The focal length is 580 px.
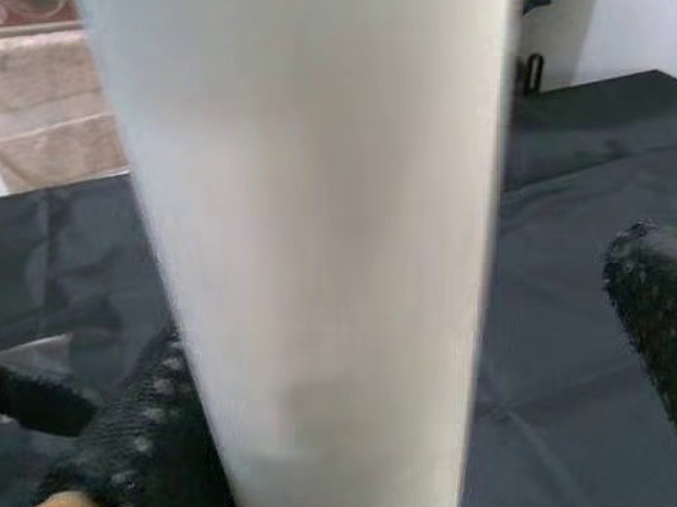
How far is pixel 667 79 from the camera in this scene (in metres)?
0.704

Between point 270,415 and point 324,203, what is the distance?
0.024 meters

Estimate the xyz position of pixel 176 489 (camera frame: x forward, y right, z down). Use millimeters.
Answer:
(63, -17, 25)

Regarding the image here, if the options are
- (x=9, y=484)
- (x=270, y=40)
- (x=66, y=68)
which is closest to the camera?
(x=270, y=40)

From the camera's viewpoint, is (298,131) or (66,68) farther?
(66,68)

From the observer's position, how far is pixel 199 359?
0.203ft

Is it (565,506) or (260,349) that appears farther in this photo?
(565,506)

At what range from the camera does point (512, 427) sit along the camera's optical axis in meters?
0.339

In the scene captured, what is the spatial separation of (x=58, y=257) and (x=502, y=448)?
32.8cm

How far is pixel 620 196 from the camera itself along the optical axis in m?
0.580

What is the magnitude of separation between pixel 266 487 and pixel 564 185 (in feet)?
1.889

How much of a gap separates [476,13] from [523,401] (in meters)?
0.343

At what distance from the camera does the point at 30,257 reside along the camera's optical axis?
425mm

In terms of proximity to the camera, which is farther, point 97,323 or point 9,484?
point 97,323

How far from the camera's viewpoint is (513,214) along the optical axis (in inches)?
20.70

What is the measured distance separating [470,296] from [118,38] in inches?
1.65

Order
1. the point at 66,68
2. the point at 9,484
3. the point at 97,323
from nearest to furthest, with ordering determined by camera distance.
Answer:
the point at 9,484, the point at 97,323, the point at 66,68

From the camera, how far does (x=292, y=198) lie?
0.168 feet

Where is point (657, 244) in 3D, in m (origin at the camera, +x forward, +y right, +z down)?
(0.082, 0.047, -0.001)

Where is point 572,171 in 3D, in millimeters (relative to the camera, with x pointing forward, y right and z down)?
(609, 251, -88)

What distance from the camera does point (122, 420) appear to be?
0.065 metres

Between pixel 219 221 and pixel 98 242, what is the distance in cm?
42.6

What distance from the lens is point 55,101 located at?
761 millimetres
